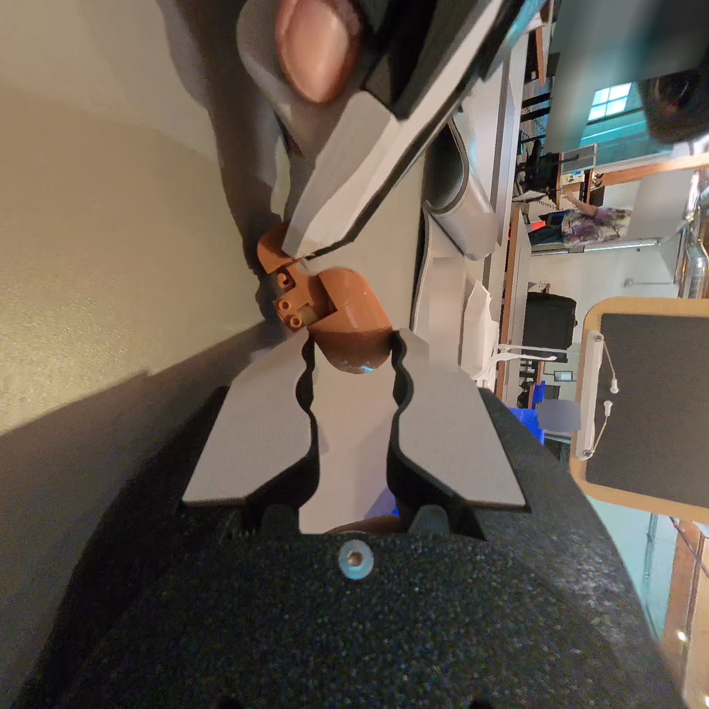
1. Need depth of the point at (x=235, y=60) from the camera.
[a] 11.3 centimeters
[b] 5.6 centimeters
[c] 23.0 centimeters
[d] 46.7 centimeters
a
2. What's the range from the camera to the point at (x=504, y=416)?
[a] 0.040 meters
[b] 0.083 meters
b
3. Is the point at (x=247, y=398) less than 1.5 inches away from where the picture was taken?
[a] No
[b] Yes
a
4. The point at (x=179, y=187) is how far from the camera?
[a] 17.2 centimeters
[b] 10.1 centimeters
b
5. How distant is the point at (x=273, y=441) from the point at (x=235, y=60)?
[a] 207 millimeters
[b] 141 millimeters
b
